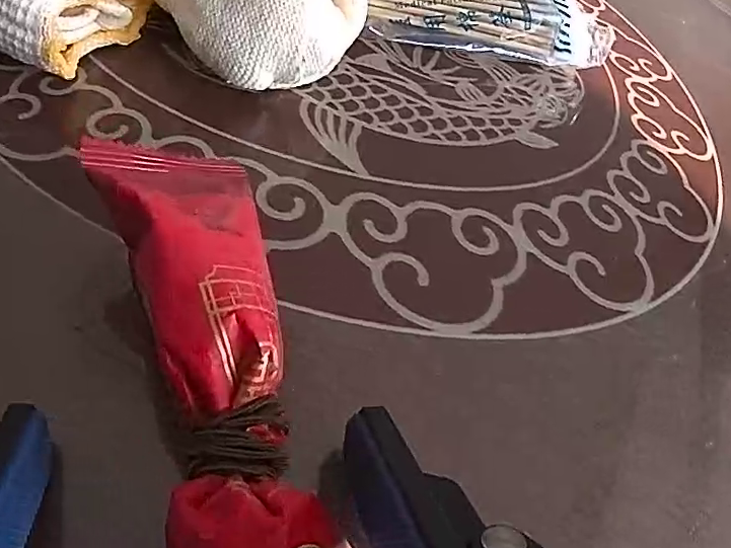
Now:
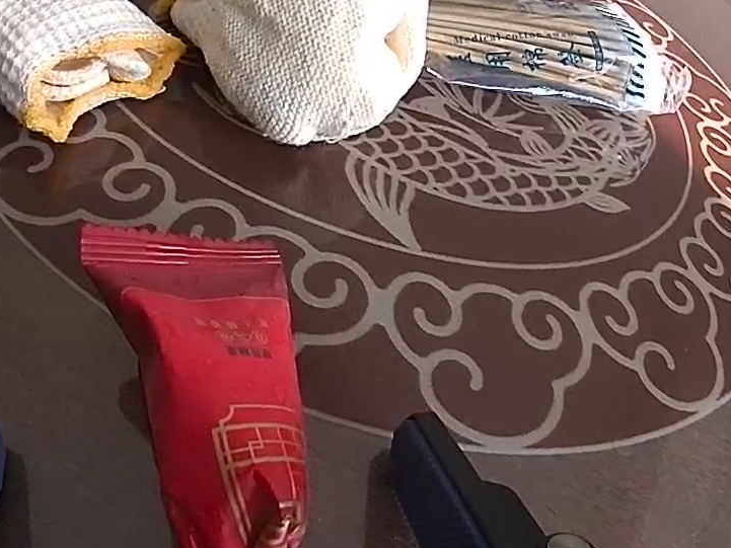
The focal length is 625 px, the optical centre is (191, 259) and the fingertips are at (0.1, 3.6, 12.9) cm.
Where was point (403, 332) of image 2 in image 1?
[355, 239]
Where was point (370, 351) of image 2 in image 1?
[327, 254]
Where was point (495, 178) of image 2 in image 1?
[433, 119]
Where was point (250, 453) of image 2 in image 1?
[231, 301]
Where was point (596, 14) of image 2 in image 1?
out of view
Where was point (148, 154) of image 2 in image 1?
[125, 102]
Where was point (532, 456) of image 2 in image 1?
[478, 340]
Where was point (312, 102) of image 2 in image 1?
[269, 51]
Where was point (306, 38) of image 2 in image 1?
out of view
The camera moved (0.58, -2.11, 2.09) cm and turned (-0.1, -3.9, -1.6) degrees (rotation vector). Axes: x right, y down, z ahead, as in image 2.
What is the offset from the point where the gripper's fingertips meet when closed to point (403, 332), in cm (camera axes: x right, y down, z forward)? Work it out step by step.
Same point in image 1: (355, 239)
Lens distortion: small
Corrected for the turn = (355, 239) rotated by (0.1, 3.9, 1.6) degrees = (402, 243)
Disparity in y = 243 - 332 = -89 px
Pixels from centre = 243 - 259 = -16 px
Depth = (focal length × move down - pixels from centre × move ahead) / disparity = (625 × (-2.11) - (-16) × 2.09) / (-89) = (-1318.75 - (-33.44)) / (-89) = -1285.31 / (-89) = 14.4 cm
Right of the camera ≈ 5.1 cm
Down from the camera ≈ 1.8 cm
Offset = (right, down, depth) - fingertips = (5.1, 1.8, 14.4) - (0.1, 3.6, 12.9) = (5.0, -1.8, 1.5) cm
Between the fingers? no
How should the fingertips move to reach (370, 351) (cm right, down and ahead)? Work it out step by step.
Same point in image 1: (327, 254)
Lens distortion: small
Corrected for the turn = (327, 254) rotated by (0.1, 3.9, 1.6) degrees = (372, 257)
Disparity in y = 257 - 351 = -94 px
Pixels from centre = 257 - 259 = -2 px
Depth = (focal length × move down - pixels from centre × move ahead) / disparity = (625 × (-2.11) - (-2) × 2.09) / (-94) = (-1318.75 - (-4.18)) / (-94) = -1314.57 / (-94) = 14.0 cm
Right of the camera ≈ 4.2 cm
Down from the camera ≈ 2.1 cm
Offset = (right, down, depth) - fingertips = (4.2, 2.1, 14.0) - (0.1, 3.6, 12.9) = (4.1, -1.5, 1.1) cm
Between the fingers? maybe
